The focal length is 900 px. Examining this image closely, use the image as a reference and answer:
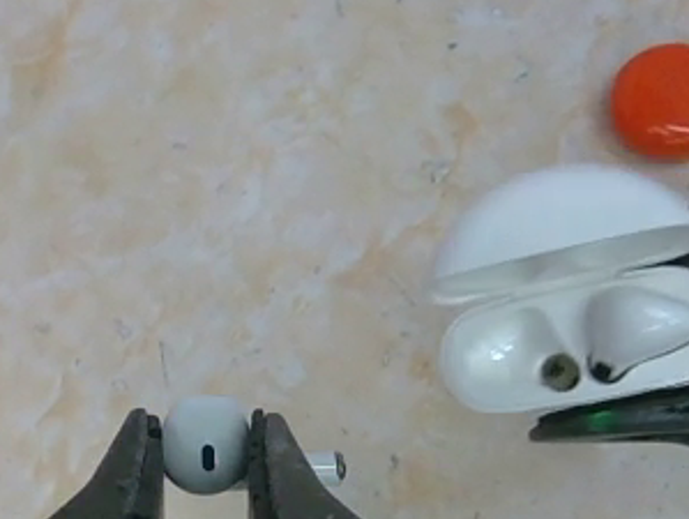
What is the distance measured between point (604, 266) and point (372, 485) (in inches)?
8.82

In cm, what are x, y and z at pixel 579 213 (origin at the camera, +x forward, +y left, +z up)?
(15.2, -3.7, 0.7)

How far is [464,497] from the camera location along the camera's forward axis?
360 millimetres

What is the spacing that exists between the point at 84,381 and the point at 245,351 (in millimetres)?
73

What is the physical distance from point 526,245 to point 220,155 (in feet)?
0.93

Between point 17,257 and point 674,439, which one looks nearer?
point 674,439

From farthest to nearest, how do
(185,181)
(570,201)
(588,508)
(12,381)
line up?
(185,181)
(12,381)
(588,508)
(570,201)

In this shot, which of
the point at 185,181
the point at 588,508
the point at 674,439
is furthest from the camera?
the point at 185,181

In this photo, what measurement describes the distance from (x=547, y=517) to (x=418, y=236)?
126 millimetres

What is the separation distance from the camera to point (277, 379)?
380mm

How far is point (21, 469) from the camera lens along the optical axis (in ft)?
1.22

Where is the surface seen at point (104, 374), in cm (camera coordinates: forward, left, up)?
(38.5, 10.5, -5.1)

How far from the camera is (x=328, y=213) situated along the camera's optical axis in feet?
1.33

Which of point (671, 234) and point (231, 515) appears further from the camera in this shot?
point (231, 515)

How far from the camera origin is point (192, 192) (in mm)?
412

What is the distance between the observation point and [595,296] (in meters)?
0.16

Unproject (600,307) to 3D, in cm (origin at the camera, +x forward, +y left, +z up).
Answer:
(15.9, -4.2, -0.8)

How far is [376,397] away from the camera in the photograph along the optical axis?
37.5 centimetres

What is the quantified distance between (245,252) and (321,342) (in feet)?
0.18

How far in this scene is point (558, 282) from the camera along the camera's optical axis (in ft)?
0.53

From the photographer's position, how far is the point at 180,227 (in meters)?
0.41

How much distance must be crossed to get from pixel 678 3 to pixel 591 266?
1.012 ft
